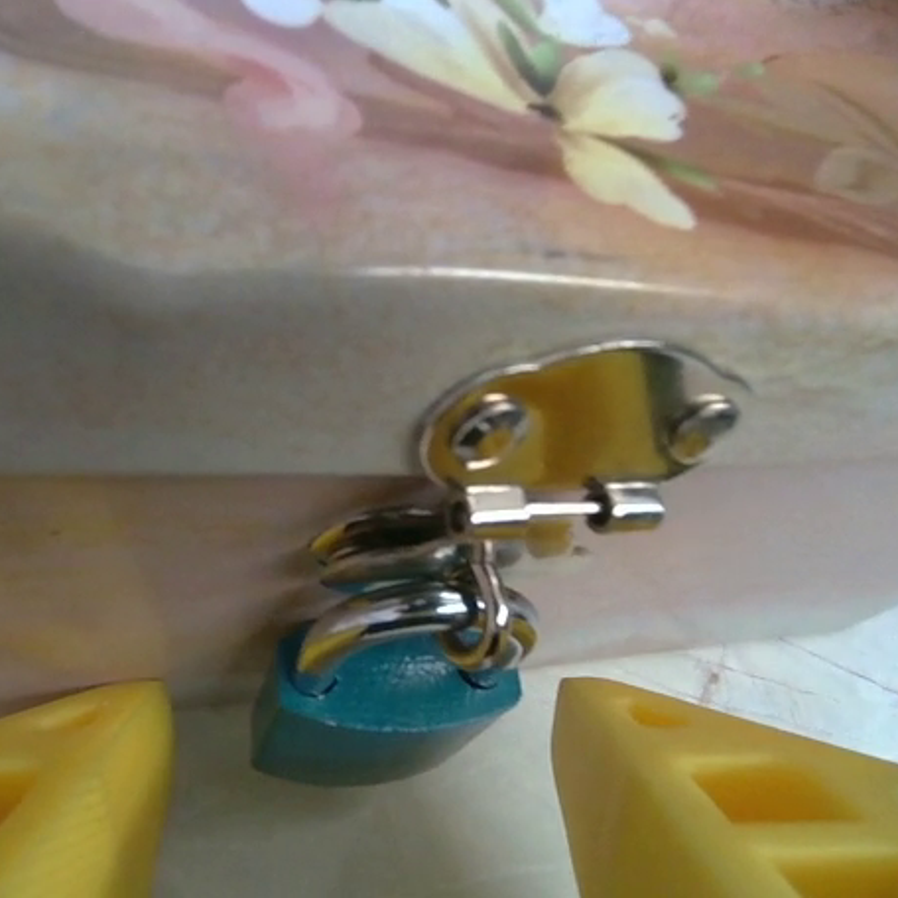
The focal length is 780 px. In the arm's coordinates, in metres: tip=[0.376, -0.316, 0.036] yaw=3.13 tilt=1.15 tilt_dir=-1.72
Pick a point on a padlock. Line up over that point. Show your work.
Padlock: pixel (388, 709)
Spot straight below the gripper: (363, 720)
Offset right in the image ≈ -0.001 m
Offset up in the image ≈ -0.002 m
Image right, in the arm's axes = (cos(yaw), sin(yaw)) = (cos(3.13), sin(3.13)) = (-1.000, 0.012)
Image up, in the arm's axes = (-sin(yaw), cos(yaw)) = (-0.012, -1.000)
Move = offset right * image right + offset up * image up = -0.001 * (-1.000, 0.012) + (-0.002) * (-0.012, -1.000) = (0.001, 0.002) m
New position = tip + move = (0.376, -0.316) + (0.001, 0.002) = (0.377, -0.314) m
Distance to move = sqrt(0.001^2 + 0.002^2) = 0.002 m
Lined up before moving (within 0.02 m)? 0.002 < 0.02, so yes
